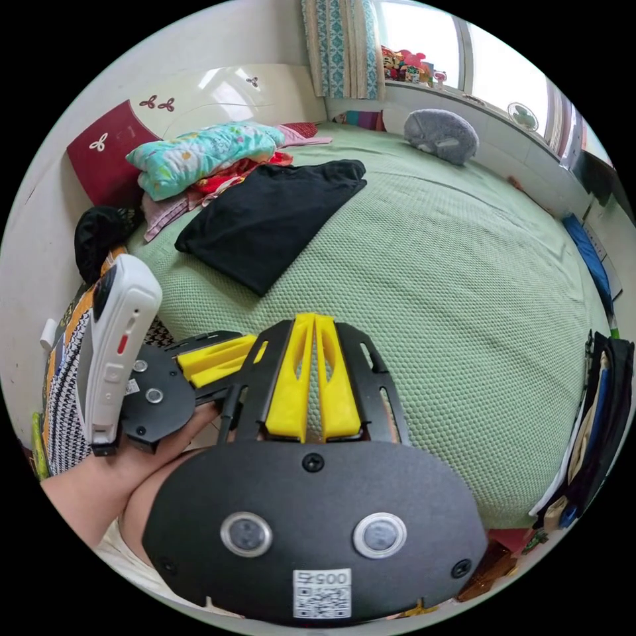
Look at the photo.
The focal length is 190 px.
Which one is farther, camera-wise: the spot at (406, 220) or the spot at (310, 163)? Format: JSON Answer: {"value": "spot at (310, 163)"}
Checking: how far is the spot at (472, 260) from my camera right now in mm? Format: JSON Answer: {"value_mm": 260}
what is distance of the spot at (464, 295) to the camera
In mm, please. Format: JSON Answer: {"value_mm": 232}
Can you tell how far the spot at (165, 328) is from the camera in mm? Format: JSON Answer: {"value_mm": 516}
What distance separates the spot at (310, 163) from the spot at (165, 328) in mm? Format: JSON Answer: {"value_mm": 774}
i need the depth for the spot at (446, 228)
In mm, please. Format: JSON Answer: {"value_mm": 302}
